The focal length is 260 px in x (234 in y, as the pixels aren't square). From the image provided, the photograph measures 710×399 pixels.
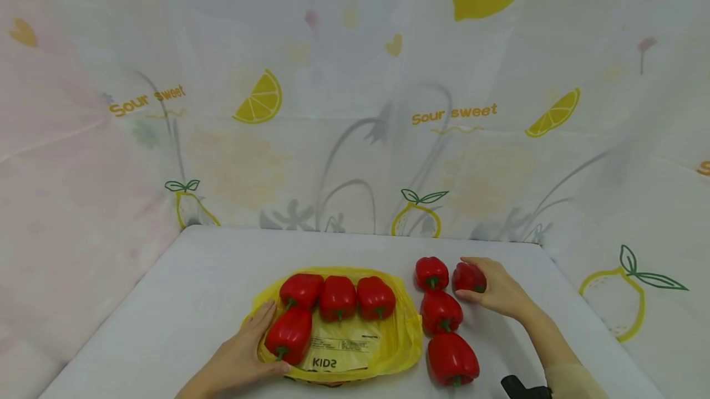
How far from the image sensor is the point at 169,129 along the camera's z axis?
1.823ft

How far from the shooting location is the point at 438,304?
48.7 cm

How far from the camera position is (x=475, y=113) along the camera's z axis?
0.505 meters

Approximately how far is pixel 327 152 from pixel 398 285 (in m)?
0.337

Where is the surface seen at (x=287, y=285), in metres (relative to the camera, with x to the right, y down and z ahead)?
(-0.140, 0.181, 0.493)

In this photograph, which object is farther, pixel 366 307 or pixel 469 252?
pixel 469 252

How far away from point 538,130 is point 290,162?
20.77 inches

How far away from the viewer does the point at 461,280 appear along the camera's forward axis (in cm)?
54.6

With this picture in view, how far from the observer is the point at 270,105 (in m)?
0.501

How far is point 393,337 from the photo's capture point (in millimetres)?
466

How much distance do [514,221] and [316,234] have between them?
0.526 meters

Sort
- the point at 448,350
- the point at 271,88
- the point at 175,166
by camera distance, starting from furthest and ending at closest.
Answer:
the point at 175,166 → the point at 271,88 → the point at 448,350

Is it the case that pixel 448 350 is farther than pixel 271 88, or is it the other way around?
pixel 271 88

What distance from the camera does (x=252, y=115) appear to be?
50.8 centimetres

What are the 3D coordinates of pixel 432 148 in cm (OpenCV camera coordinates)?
(15.5, -12.3, 56.7)

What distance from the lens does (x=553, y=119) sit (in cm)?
52.6

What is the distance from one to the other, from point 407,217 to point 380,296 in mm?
258

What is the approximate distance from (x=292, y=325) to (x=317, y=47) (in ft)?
1.705

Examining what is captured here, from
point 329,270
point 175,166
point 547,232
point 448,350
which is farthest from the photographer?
point 547,232

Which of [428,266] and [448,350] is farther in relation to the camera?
[428,266]

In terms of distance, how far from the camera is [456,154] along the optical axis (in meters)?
0.567

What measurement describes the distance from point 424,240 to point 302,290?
368 millimetres

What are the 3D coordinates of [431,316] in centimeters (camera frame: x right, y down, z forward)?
(12.5, 23.6, 47.2)
